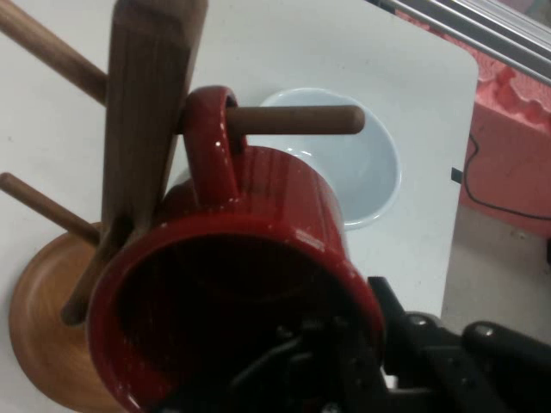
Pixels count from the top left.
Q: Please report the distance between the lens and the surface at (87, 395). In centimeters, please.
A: 35.8
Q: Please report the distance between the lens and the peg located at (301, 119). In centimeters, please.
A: 16.0
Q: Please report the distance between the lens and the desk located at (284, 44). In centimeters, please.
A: 57.6
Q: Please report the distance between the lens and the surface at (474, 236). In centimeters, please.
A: 125.2
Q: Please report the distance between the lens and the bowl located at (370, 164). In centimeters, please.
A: 47.4
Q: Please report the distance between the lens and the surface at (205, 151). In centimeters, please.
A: 15.0
